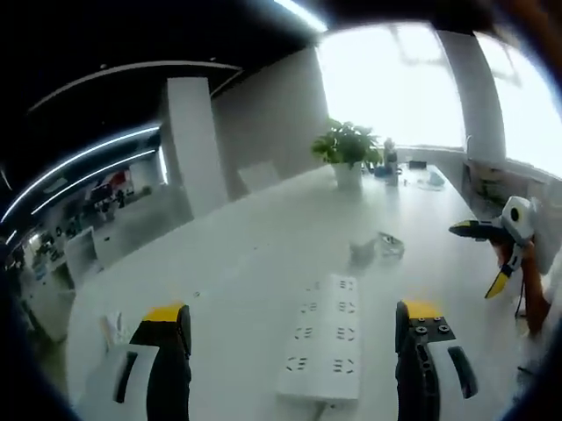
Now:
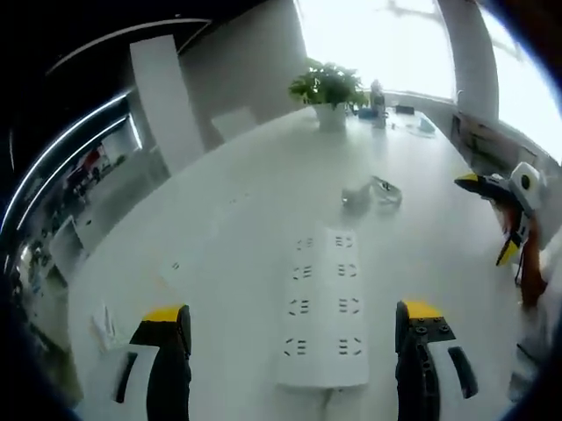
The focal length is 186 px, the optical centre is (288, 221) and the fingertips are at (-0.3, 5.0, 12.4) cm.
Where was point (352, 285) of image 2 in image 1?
[350, 318]
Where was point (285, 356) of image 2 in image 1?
[287, 371]
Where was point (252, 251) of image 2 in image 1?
[266, 289]
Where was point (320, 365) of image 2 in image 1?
[316, 378]
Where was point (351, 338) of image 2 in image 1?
[345, 359]
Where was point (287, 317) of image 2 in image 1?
[292, 341]
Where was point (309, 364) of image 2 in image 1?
[307, 377]
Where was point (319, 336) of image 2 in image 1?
[318, 355]
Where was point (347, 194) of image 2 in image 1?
[354, 247]
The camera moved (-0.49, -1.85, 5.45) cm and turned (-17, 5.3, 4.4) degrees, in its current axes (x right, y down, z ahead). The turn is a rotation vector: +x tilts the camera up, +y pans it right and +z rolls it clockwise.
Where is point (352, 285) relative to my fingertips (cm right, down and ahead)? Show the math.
Same point in image 1: (350, 318)
Lens distortion: too large to triangulate
Depth by eye ≈ 19.5 cm
Right of the camera ≈ 7.3 cm
Down from the camera ≈ 7.3 cm
Offset = (right, down, depth) - fingertips = (7.3, 7.3, 19.5) - (-0.3, 5.0, 12.4) = (7.6, 2.3, 7.1) cm
If I closed now, would that point be between the fingertips? no
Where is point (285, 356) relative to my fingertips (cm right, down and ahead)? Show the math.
Same point in image 1: (287, 371)
Lens distortion: too large to triangulate
Depth by eye ≈ 15.0 cm
Right of the camera ≈ -0.3 cm
Down from the camera ≈ 13.5 cm
Offset = (right, down, depth) - fingertips = (-0.3, 13.5, 15.0) - (-0.3, 5.0, 12.4) = (0.0, 8.5, 2.6) cm
If I closed now, would that point be between the fingertips? no
